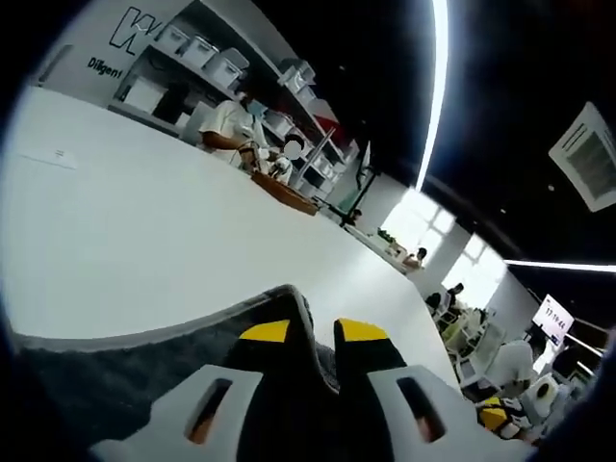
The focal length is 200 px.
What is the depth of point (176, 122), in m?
1.537
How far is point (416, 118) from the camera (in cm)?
262.2
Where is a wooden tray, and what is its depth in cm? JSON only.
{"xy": [276, 190], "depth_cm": 88.0}
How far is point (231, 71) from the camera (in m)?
1.387
